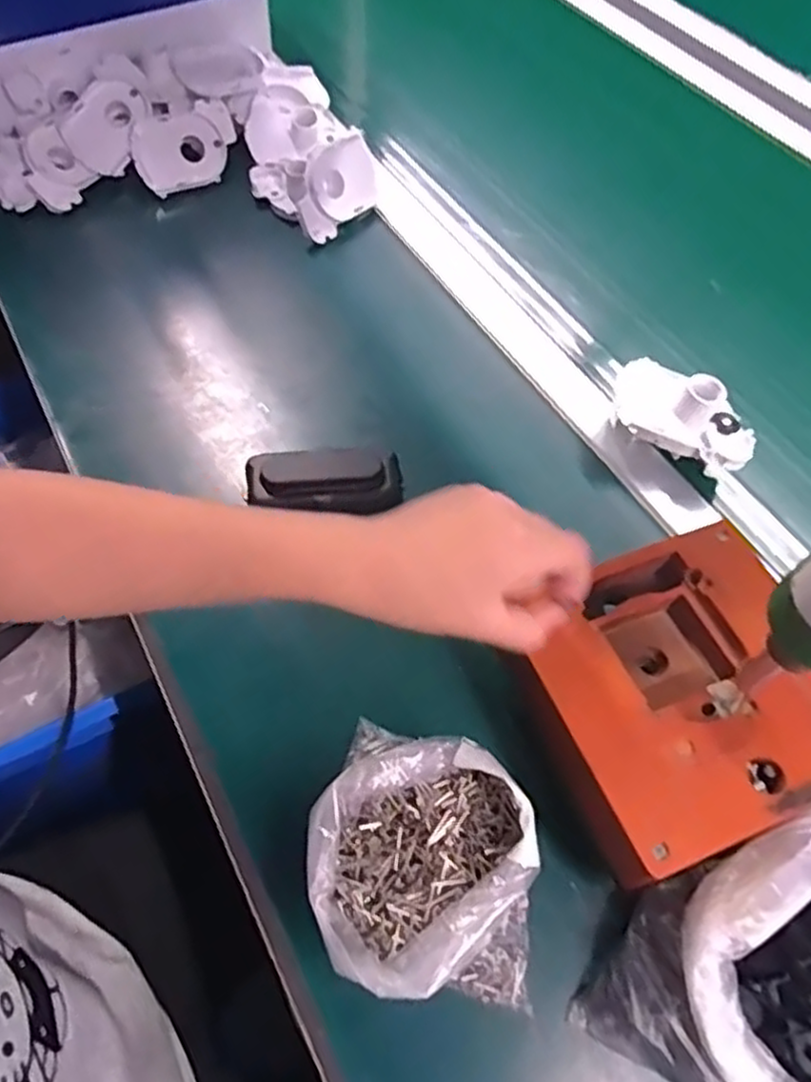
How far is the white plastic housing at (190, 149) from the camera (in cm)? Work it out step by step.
Edges: (135, 168), (236, 136)
Actual size ~ 10.3 cm
Size in the image = sqrt((236 - 135)**2 + (168 - 136)**2) = 106 px
Focal length ~ 720 px
Distance = focal length * actual size / size in the image = 720 * 10.3 / 106 = 70.0 cm
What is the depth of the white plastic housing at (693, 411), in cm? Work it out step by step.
Edges: (617, 374), (755, 449)
Actual size ~ 11.2 cm
Size in the image = sqrt((755 - 617)**2 + (449 - 374)**2) = 157 px
Distance = focal length * actual size / size in the image = 720 * 11.2 / 157 = 51.4 cm
